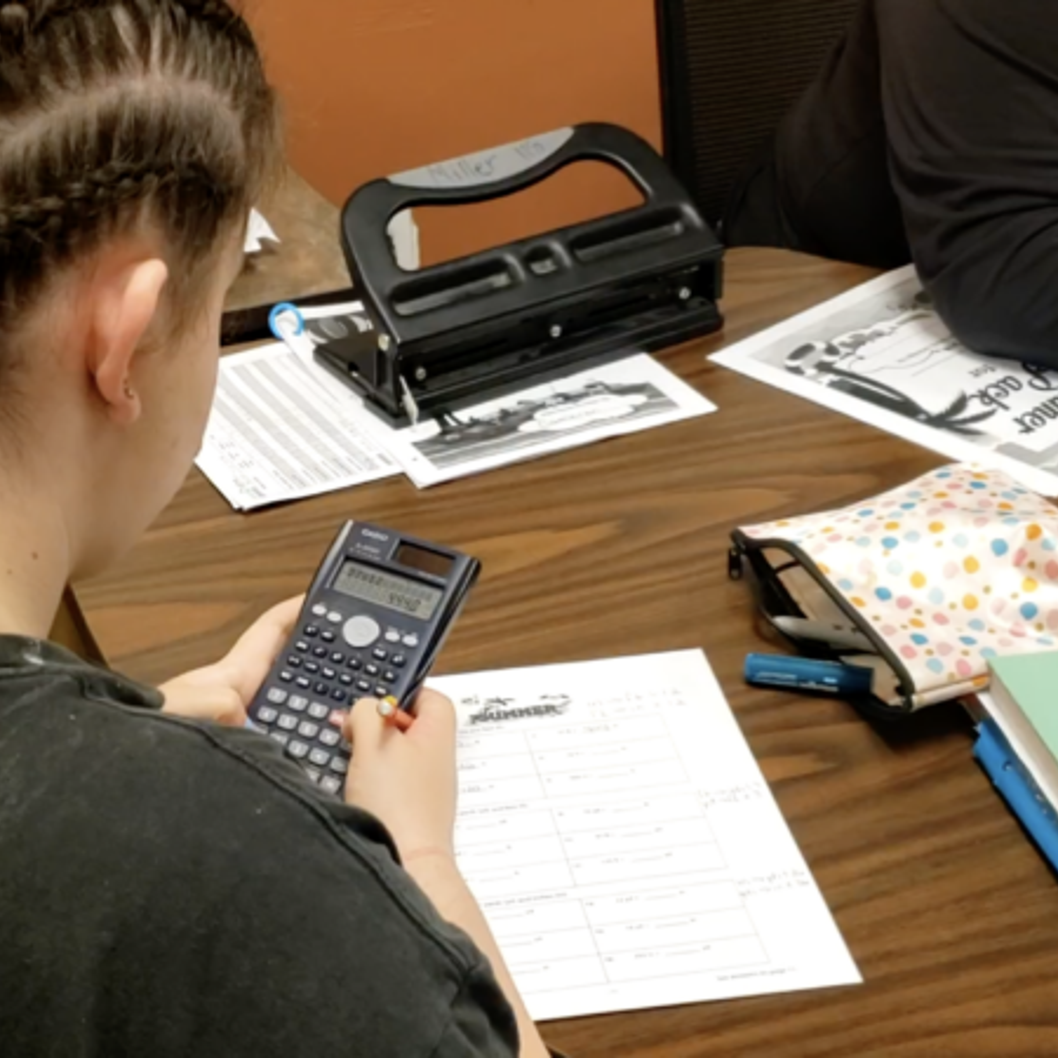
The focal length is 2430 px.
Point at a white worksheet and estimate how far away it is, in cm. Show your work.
Location: (631, 840)
Edges: (466, 675), (781, 990)
Span in the image = √((781 − 466)² + (990 − 675)²) = 445 px
True span ≈ 22.4 cm
Distance = focal length × true span ÷ span in the image = 2430 × 22.4 ÷ 445 = 122.3 cm
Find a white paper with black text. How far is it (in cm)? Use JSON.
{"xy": [951, 386], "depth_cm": 158.3}
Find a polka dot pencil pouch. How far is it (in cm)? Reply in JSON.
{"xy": [936, 584], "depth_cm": 130.7}
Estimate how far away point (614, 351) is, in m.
1.639
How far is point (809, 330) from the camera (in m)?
1.663
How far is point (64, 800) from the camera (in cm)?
94.7
